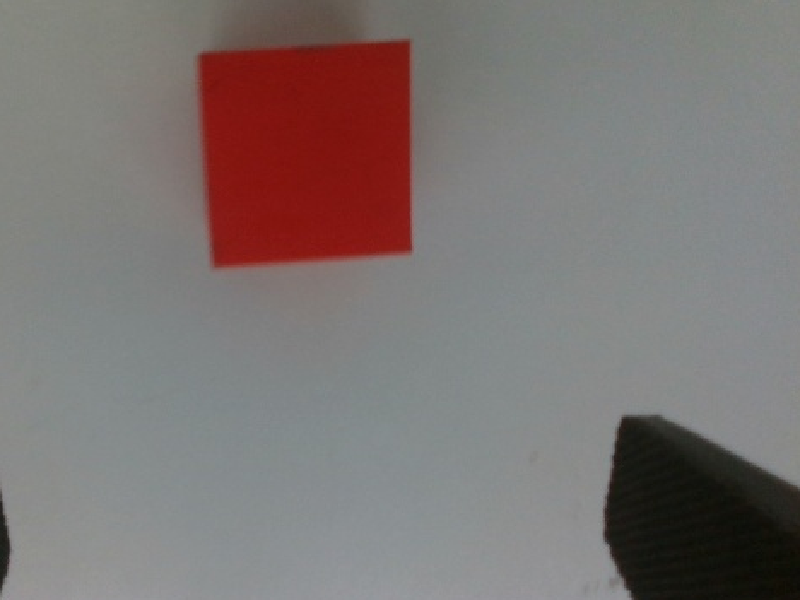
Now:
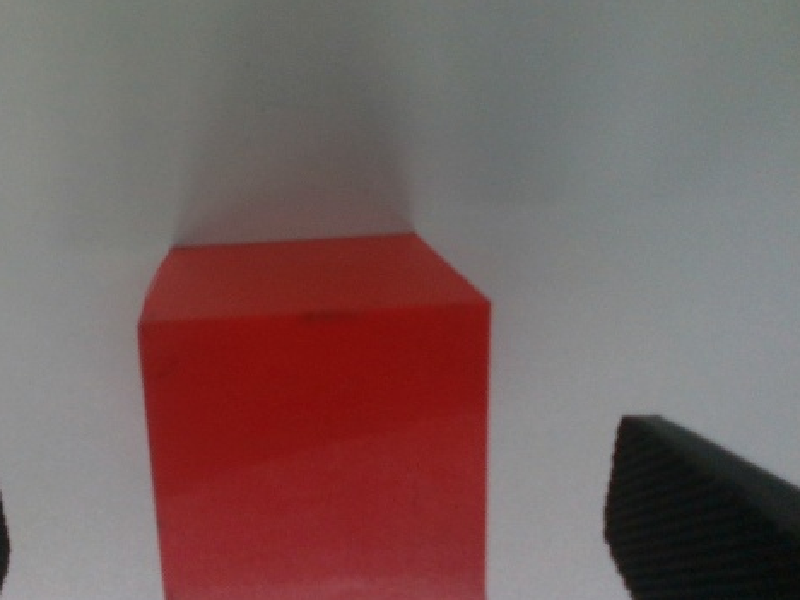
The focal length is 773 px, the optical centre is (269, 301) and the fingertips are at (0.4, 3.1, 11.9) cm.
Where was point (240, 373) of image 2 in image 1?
[260, 87]
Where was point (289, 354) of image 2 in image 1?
[290, 74]
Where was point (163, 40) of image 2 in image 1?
out of view
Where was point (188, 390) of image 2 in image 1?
[228, 98]
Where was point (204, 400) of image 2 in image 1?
[238, 106]
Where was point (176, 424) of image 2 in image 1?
[221, 122]
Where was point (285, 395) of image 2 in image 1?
[288, 102]
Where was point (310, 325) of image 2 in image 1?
[302, 54]
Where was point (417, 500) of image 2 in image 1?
[368, 184]
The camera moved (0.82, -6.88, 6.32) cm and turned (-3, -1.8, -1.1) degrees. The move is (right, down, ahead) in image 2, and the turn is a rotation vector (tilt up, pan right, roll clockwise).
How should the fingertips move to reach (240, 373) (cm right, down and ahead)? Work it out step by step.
Same point in image 1: (260, 87)
Lens distortion: small
Without the rotation = (260, 87) rotated by (3, 1.8, 1.1) degrees = (289, 43)
Shift in y = 43 - 373 = -330 px
Pixels from centre = 43 - 301 = -258 px
Depth = (focal length · move down - pixels from centre · move ahead) / shift = (773 · (-6.88) - (-258) · 6.32) / (-330) = (-5318.24 - (-1630.56)) / (-330) = -3687.68 / (-330) = 11.2 cm
Right of the camera = (x - centre x) · depth / focal length = (240 - 269) · 11.2 / 773 = -0.4 cm
Down from the camera = (y - centre y) · depth / focal length = (373 - 301) · 11.2 / 773 = 1.0 cm
Offset = (right, down, depth) - fingertips = (-0.4, 1.0, 11.2) - (0.4, 3.1, 11.9) = (-0.8, -2.1, -0.7) cm
Is that point where the fingertips would close? no
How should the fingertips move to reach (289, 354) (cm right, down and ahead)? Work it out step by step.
Same point in image 1: (290, 74)
Lens distortion: small
Without the rotation = (290, 74) rotated by (3, 1.8, 1.1) degrees = (320, 30)
Shift in y = 30 - 354 = -324 px
Pixels from centre = 30 - 301 = -271 px
Depth = (focal length · move down - pixels from centre · move ahead) / shift = (773 · (-6.88) - (-271) · 6.32) / (-324) = (-5318.24 - (-1712.72)) / (-324) = -3605.52 / (-324) = 11.1 cm
Right of the camera = (x - centre x) · depth / focal length = (289 - 269) · 11.1 / 773 = 0.3 cm
Down from the camera = (y - centre y) · depth / focal length = (354 - 301) · 11.1 / 773 = 0.8 cm
Offset = (right, down, depth) - fingertips = (0.3, 0.8, 11.1) - (0.4, 3.1, 11.9) = (-0.1, -2.3, -0.8) cm
Is that point where the fingertips would close? no
